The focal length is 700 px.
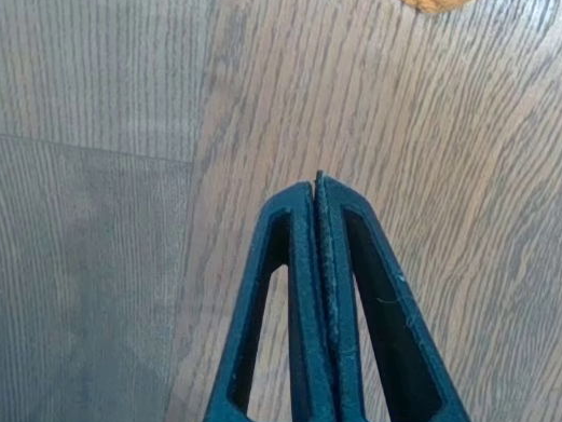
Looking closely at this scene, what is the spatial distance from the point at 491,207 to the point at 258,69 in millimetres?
170

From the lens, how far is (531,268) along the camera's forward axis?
1.498ft

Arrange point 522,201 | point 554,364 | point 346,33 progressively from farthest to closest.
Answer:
point 554,364, point 522,201, point 346,33

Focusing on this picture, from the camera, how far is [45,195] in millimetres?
438

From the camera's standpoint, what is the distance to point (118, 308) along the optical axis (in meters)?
0.465

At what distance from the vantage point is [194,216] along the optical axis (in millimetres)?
443

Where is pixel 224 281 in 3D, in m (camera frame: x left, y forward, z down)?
(0.039, 0.460, 0.046)

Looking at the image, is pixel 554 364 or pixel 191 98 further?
pixel 554 364

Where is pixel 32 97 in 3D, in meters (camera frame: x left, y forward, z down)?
(0.152, 0.418, -0.069)

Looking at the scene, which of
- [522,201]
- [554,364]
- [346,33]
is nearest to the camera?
[346,33]

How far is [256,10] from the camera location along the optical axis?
0.402 meters

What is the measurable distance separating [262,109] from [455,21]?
0.402ft

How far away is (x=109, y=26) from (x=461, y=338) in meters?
0.303

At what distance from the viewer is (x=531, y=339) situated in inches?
18.66

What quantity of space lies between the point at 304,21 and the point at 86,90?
13.6cm

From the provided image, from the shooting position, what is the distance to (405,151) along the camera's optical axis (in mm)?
430

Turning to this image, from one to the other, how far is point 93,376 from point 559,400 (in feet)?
1.079

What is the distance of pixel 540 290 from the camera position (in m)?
0.462

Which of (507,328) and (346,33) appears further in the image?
(507,328)

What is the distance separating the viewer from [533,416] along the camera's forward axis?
0.494 m

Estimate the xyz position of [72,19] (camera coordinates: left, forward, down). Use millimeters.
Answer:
(122, 403, -112)

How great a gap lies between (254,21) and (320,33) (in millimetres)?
39
